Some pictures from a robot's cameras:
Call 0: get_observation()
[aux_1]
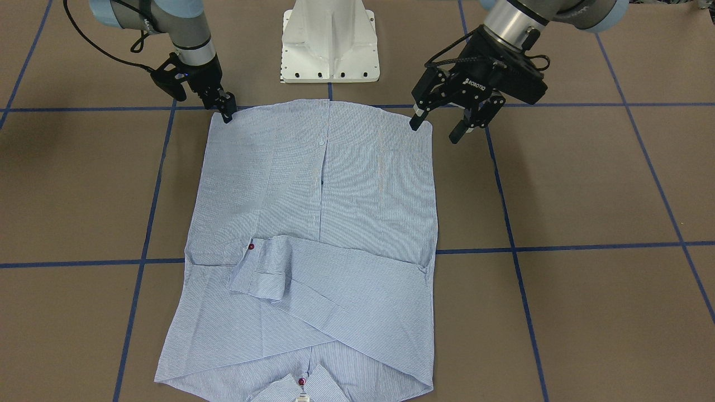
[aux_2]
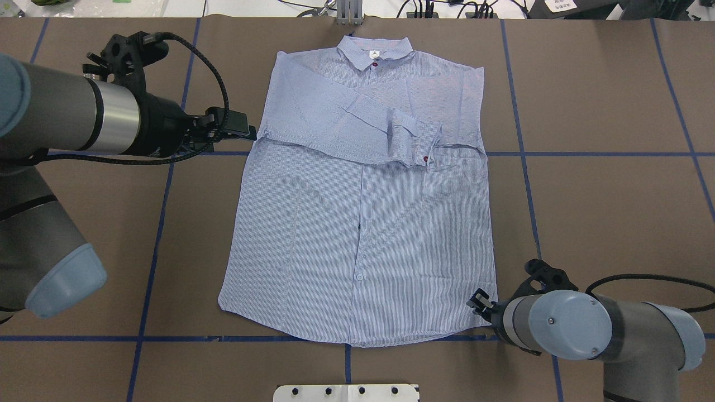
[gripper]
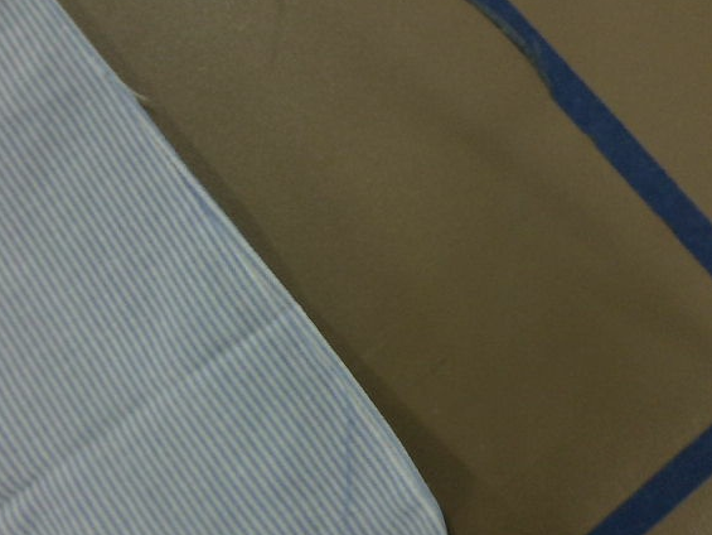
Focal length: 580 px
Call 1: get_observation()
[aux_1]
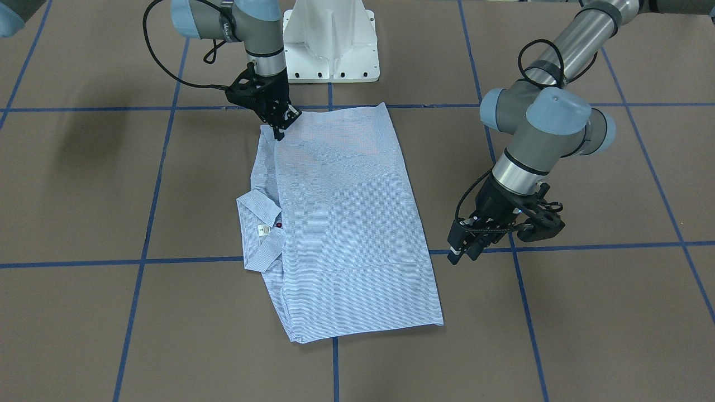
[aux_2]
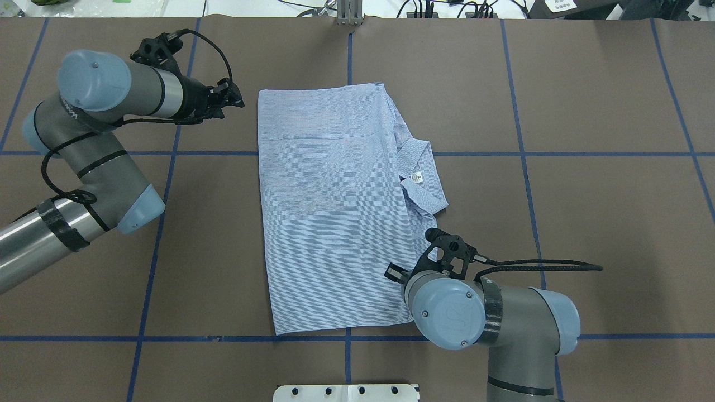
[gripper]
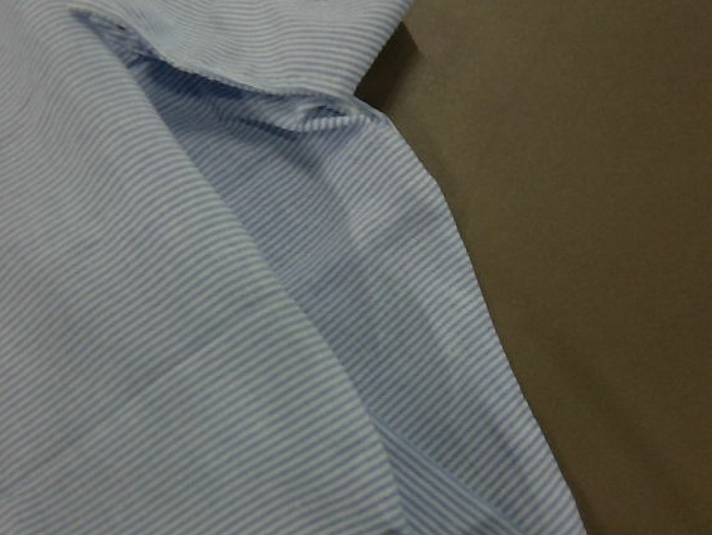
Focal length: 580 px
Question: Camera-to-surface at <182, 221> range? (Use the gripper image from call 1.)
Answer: I'd say 17.6 cm.

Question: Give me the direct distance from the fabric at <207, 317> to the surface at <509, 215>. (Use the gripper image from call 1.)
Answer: I get 10.3 cm.

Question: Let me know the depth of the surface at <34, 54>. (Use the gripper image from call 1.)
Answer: Maybe 20.9 cm.

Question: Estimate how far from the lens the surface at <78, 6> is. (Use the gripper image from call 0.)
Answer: The depth is 17.4 cm.

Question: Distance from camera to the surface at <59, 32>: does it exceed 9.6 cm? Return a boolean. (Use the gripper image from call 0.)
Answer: True

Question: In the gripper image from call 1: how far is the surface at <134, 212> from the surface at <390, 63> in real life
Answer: 10.5 cm or so.

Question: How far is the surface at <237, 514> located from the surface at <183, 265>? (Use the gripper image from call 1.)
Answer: 7.2 cm

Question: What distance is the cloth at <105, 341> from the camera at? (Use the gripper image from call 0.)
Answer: 16.5 cm.

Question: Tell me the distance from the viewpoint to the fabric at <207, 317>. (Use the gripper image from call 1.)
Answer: The depth is 17.0 cm.

